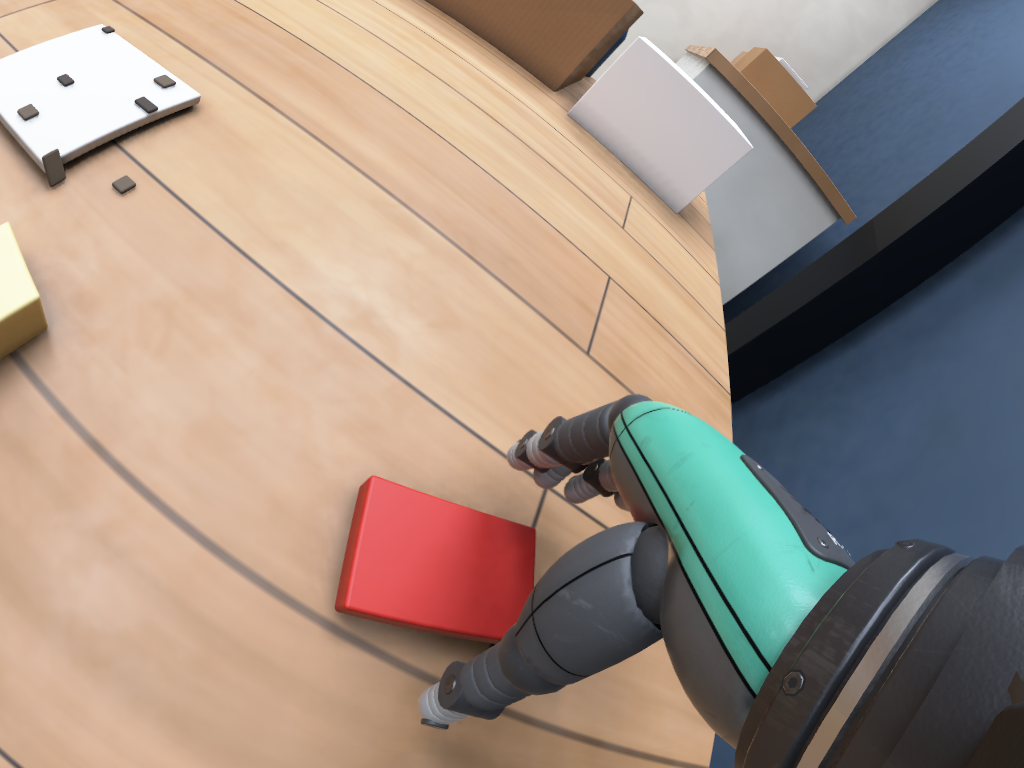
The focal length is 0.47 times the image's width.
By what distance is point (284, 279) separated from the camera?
0.776 ft

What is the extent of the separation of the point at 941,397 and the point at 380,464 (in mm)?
1299

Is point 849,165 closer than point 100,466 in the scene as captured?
No

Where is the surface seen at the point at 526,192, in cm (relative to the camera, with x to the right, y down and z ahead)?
(1.4, -19.1, 45.0)

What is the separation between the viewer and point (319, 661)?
158 millimetres

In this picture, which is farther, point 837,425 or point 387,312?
point 837,425

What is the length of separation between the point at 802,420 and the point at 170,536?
151.8 centimetres

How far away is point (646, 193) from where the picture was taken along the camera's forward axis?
701mm

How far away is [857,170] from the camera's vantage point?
169.7 centimetres

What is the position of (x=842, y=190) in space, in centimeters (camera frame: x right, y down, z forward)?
(155.1, -90.8, 173.4)

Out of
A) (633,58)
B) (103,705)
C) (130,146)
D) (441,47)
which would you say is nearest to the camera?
(103,705)

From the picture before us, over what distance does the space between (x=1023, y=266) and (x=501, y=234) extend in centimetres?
145.1

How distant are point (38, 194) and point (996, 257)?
180.4cm

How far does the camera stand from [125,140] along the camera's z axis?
0.203 metres

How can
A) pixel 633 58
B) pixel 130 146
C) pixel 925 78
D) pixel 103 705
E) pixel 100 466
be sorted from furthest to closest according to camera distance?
pixel 925 78, pixel 633 58, pixel 130 146, pixel 100 466, pixel 103 705

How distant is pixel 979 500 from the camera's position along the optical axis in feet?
2.066

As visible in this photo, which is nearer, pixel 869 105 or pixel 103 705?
pixel 103 705

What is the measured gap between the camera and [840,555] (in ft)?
0.241

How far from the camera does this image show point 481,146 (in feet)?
1.470

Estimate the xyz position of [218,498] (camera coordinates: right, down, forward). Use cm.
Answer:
(-12.1, 4.7, 16.6)

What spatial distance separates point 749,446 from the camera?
141.2 cm

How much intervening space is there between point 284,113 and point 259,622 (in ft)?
1.137

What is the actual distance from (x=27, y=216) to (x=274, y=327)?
0.166 m
